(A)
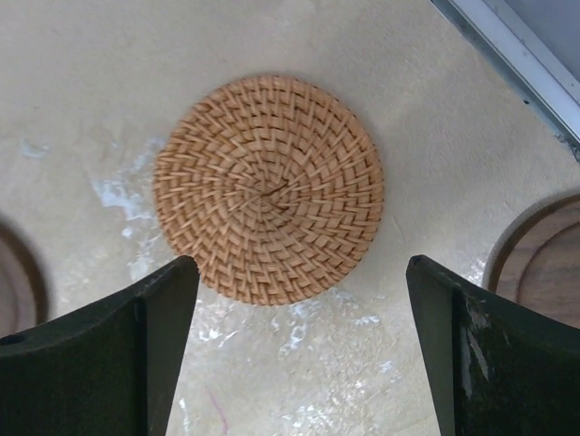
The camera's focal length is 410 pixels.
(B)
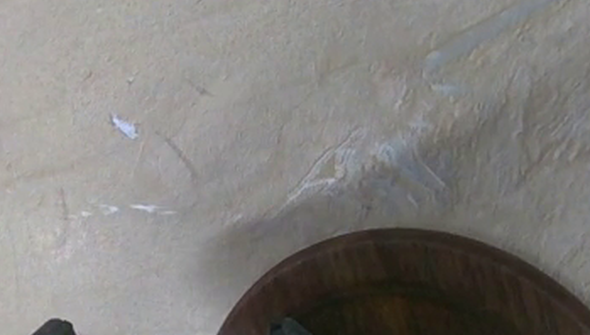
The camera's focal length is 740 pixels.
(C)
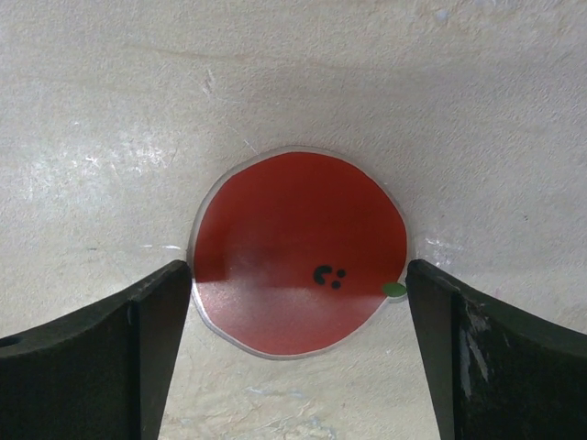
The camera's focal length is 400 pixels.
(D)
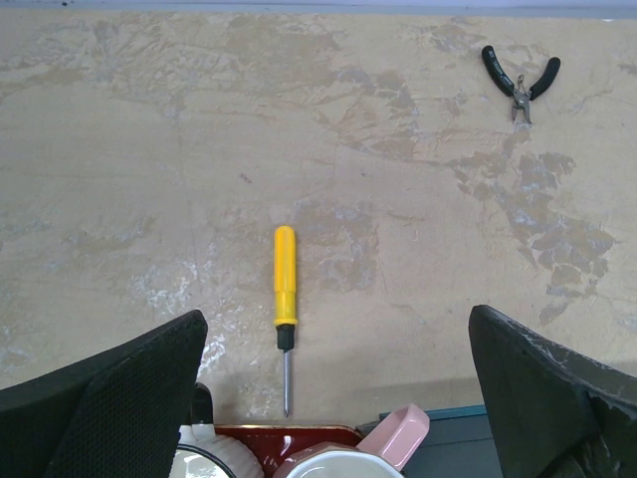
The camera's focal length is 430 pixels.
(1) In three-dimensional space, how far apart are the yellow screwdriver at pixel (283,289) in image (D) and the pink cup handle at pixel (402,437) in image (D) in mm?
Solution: It's about 149 millimeters.
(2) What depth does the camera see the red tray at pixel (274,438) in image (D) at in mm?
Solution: Somewhere near 314 millimeters.
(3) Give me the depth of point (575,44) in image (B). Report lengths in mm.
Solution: 137 millimeters, roughly.
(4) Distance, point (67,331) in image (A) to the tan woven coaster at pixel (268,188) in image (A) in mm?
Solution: About 107 millimeters.
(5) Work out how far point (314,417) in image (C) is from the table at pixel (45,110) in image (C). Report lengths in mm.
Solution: Close to 163 millimeters.
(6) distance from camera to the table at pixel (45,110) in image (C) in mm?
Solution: It's about 136 millimeters away.
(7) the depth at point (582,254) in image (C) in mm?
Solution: Depth: 146 millimeters.
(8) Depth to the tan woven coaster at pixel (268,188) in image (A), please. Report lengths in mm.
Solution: Depth: 177 millimeters.
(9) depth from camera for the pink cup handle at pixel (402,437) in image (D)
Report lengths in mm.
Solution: Around 230 millimeters.
